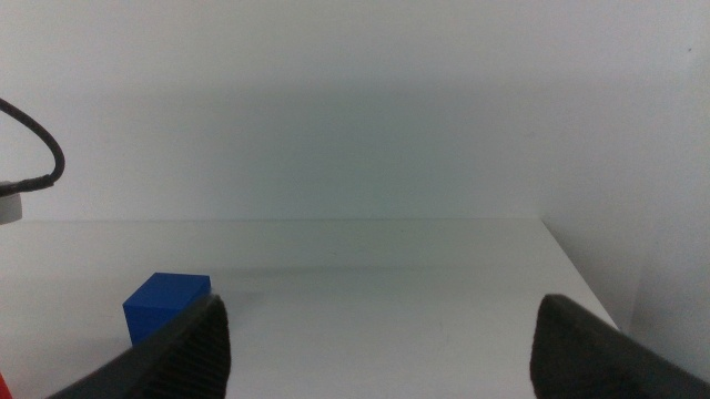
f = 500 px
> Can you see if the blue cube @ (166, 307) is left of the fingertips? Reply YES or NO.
YES.
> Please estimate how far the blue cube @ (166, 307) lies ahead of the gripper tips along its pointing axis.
About 234 millimetres.
